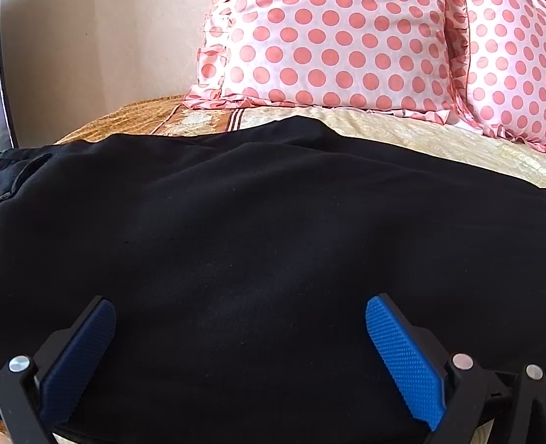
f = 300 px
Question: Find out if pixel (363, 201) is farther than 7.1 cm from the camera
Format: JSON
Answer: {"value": true}

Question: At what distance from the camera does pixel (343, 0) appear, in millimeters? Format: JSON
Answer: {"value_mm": 391}

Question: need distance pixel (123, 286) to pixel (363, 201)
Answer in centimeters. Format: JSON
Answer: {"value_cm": 13.8}

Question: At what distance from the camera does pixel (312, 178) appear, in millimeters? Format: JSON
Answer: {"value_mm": 191}

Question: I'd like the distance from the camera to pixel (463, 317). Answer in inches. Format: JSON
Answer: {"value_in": 4.4}

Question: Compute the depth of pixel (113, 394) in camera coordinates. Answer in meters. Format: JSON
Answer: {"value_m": 0.078}

